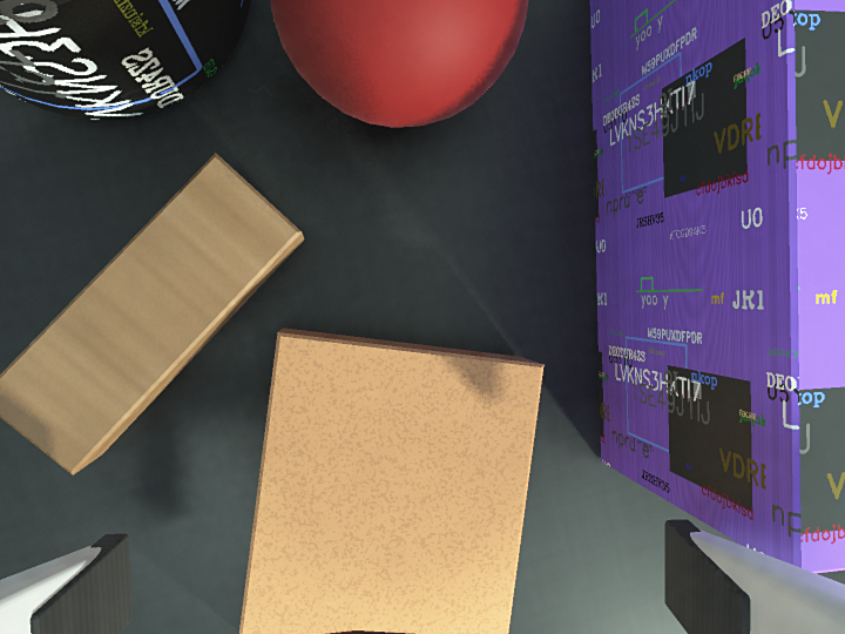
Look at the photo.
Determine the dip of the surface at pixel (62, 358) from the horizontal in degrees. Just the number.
0
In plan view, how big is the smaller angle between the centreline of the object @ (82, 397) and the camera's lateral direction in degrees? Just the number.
47
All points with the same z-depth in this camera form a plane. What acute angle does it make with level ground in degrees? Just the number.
9
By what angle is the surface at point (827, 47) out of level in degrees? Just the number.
0
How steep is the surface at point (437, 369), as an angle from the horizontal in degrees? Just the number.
0
